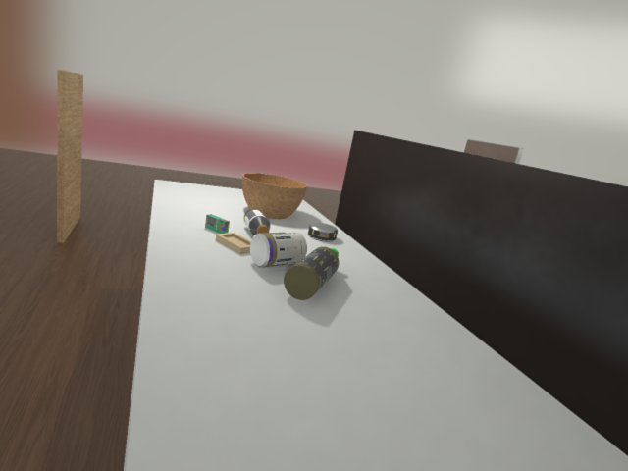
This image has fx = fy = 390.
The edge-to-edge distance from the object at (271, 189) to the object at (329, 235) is 4.3in.
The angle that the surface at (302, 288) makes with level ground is 90 deg.
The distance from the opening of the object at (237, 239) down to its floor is 0.3in.
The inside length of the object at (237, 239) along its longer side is 3.3in.
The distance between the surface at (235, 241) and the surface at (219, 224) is 3.6in.
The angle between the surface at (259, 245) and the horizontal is 90 deg.
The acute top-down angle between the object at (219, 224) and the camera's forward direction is 62 deg.
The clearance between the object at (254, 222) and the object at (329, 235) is 5.1in.
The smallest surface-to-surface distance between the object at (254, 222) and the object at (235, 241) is 1.9in.
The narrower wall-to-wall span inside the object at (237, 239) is 1.5in.
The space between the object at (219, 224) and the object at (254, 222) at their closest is 2.1in.
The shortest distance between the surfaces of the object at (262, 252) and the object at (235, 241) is 1.4in.
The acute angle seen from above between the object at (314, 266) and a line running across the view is 71 deg.
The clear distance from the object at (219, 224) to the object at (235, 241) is 1.2in.
